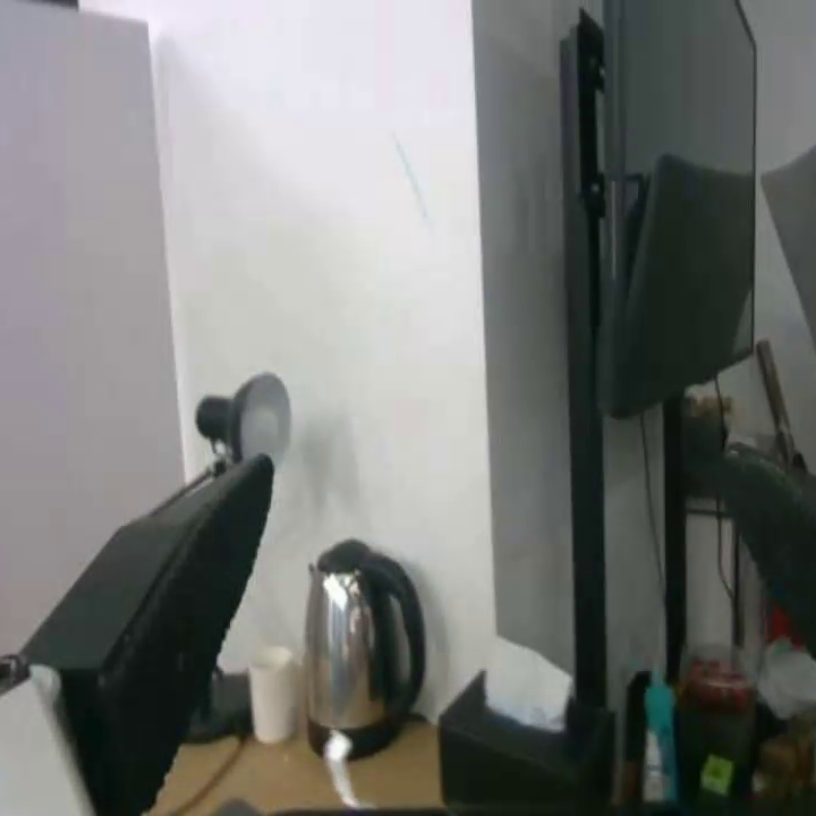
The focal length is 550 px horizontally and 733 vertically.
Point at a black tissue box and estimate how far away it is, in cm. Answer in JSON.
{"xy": [499, 761], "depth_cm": 69.4}
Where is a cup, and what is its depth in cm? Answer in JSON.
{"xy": [272, 672], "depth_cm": 86.6}
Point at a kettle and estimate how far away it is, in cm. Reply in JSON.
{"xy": [358, 695], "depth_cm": 83.9}
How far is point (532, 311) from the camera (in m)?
0.879
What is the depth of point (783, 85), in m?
2.334
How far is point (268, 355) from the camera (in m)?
1.082
